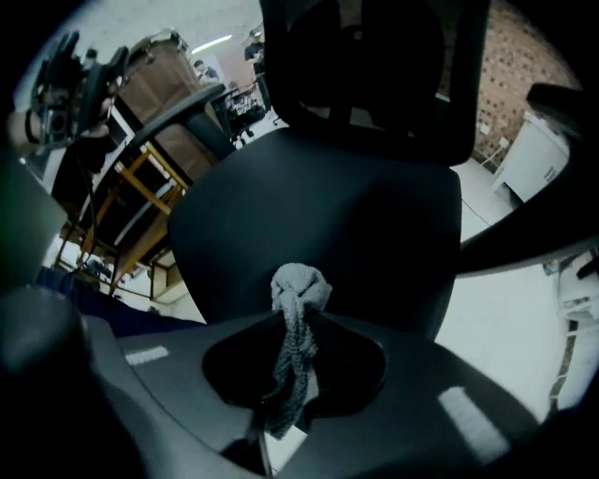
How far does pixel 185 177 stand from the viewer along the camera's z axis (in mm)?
542

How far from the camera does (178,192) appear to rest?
538mm

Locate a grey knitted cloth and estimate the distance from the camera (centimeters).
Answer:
[299, 286], 11.0 centimeters

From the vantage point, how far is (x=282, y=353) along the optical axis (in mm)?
89

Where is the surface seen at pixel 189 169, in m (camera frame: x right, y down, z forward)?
(-0.532, -0.334, 0.536)

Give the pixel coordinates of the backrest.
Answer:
[374,66]

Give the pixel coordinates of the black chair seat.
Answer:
(356, 205)

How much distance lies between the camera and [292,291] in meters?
0.108

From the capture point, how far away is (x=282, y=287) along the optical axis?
0.360 feet

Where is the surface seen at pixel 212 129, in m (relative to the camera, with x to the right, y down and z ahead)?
(-0.220, -0.275, 0.268)

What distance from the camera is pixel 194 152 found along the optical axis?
50.6 cm

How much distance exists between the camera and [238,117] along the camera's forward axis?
86.3cm

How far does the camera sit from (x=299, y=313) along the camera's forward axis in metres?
0.098

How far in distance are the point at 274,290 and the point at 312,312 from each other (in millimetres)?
34

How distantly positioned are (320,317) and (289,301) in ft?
0.088
